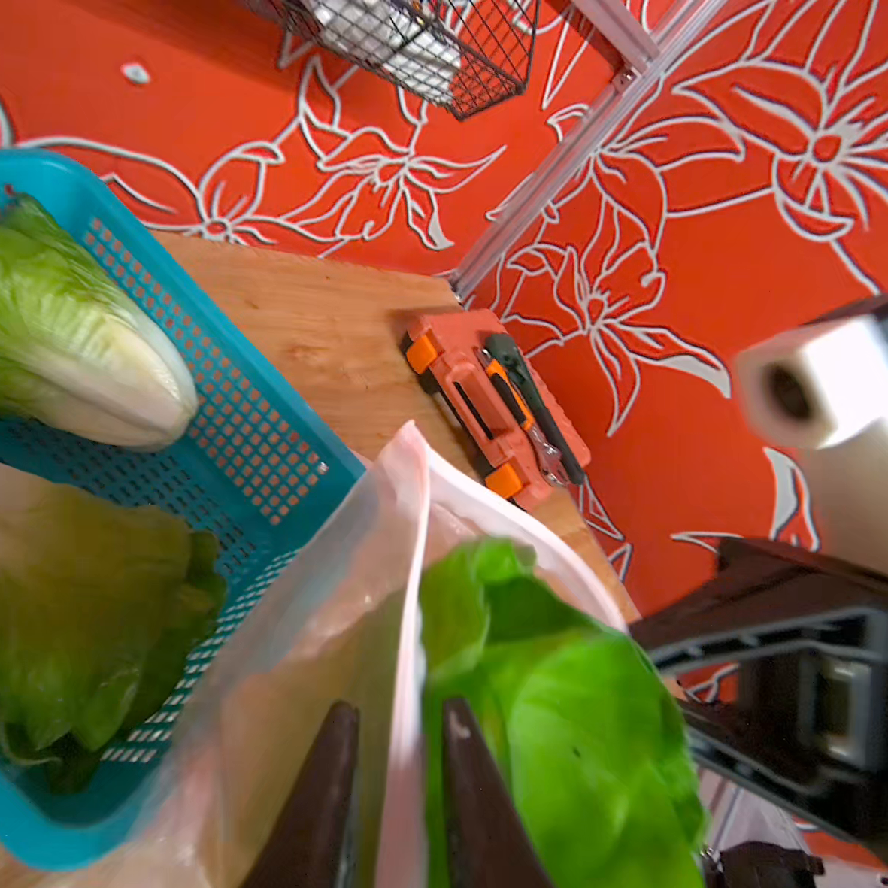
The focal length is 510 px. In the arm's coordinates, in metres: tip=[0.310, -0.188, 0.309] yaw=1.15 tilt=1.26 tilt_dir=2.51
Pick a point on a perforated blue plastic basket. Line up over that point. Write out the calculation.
Perforated blue plastic basket: at (265, 490)
Going straight down, the gripper lands at: (397, 722)
Offset right in the image ≈ 0.038 m (measured parallel to the ground, though from here the point appears left of the landing spot)
Offset up in the image ≈ 0.221 m
Image right, in the arm's axes = (cos(yaw), sin(yaw)) = (cos(1.15), sin(1.15)) = (0.408, 0.913)
Image up, in the arm's axes = (-sin(yaw), cos(yaw)) = (-0.913, 0.408)
Move = offset right * image right + offset up * image up = 0.038 * (0.408, 0.913) + 0.221 * (-0.913, 0.408) = (-0.186, 0.125) m
Target = tip + move = (0.310, -0.188) + (-0.186, 0.125) = (0.124, -0.063) m
Length of the move = sqrt((-0.186)^2 + 0.125^2) = 0.224 m
Lined up to begin with (within 0.02 m)? 0.224 >= 0.02, so no
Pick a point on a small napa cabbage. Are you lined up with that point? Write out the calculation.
Small napa cabbage: at (0, 314)
Going straight down, the gripper lands at: (397, 722)
Offset right in the image ≈ -0.161 m
Offset up in the image ≈ 0.238 m
Image right, in the arm's axes = (cos(yaw), sin(yaw)) = (cos(1.15), sin(1.15)) = (0.408, 0.913)
Image up, in the arm's axes = (-sin(yaw), cos(yaw)) = (-0.913, 0.408)
Move = offset right * image right + offset up * image up = -0.161 * (0.408, 0.913) + 0.238 * (-0.913, 0.408) = (-0.283, -0.050) m
Target = tip + move = (0.310, -0.188) + (-0.283, -0.050) = (0.027, -0.238) m
Length of the move = sqrt((-0.283)^2 + (-0.050)^2) = 0.287 m
Lined up (within 0.02 m)? 0.287 >= 0.02, so no
